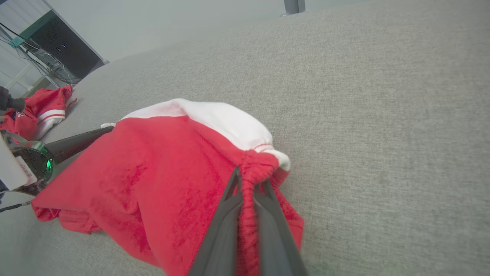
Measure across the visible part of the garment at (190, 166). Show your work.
Actual span ≈ 12.4 cm
Edge pixels: (149, 262), (218, 102)
Span in pixels = √((218 − 149)² + (262 − 102)²) = 174 px
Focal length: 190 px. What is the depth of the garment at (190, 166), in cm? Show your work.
Distance = focal length × actual span / span in pixels = 190 × 12.4 / 174 = 13.5 cm
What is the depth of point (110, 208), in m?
0.13
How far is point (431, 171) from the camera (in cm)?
10.9
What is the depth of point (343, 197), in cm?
11.9
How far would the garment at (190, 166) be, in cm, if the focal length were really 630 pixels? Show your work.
Distance = focal length × actual span / span in pixels = 630 × 12.4 / 174 = 44.9 cm
